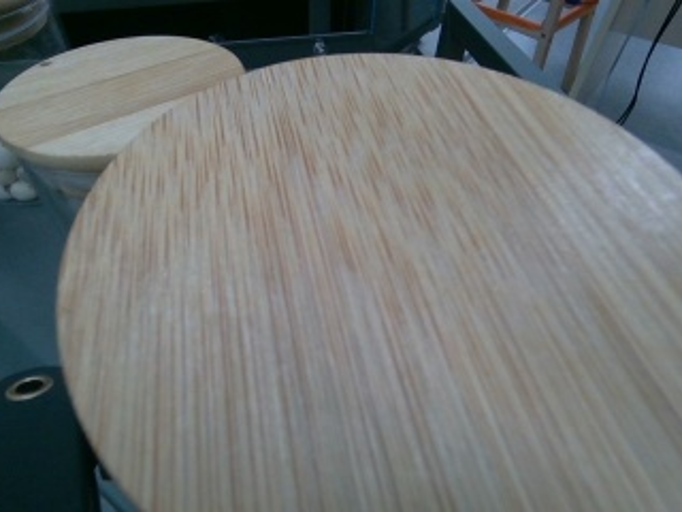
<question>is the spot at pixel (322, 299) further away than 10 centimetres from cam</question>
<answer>no</answer>
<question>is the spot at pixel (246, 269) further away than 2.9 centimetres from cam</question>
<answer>yes</answer>
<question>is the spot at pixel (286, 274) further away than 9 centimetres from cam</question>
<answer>no</answer>
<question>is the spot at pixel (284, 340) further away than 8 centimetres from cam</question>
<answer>no</answer>
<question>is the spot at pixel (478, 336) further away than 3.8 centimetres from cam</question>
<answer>yes</answer>
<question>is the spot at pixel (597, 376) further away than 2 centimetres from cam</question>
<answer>yes</answer>
